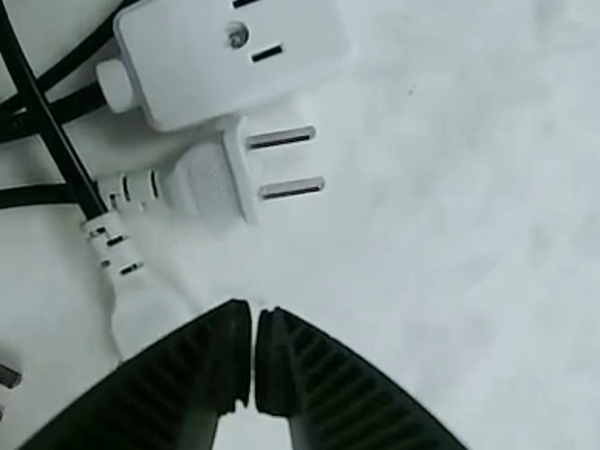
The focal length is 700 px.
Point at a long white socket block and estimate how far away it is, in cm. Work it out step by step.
Position in the image: (228, 50)
Edges: (103, 89), (337, 4)
Size in the image = sqrt((337 - 103)**2 + (89 - 4)**2) = 249 px
Physical size ~ 5.4 cm
Depth = focal length * physical size / size in the image = 700 * 5.4 / 249 = 15.2 cm
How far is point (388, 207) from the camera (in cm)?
17.7
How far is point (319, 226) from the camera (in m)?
0.175
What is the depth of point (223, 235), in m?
0.174
